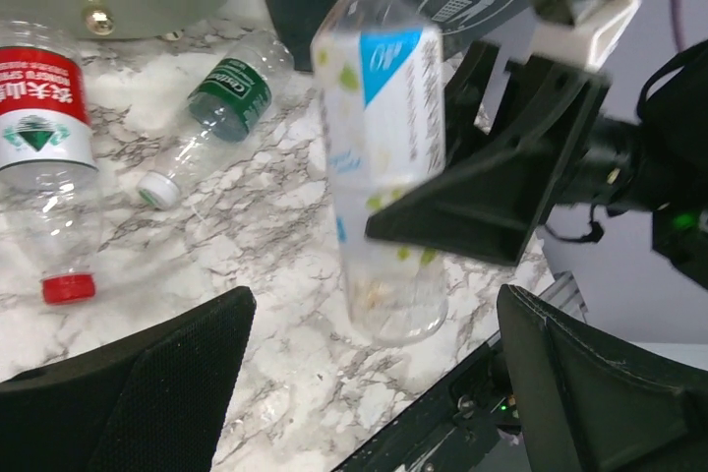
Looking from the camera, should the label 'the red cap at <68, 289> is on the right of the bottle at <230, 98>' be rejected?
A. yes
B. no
A.
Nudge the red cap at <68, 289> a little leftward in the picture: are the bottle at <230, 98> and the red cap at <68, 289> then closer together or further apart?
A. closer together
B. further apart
B.
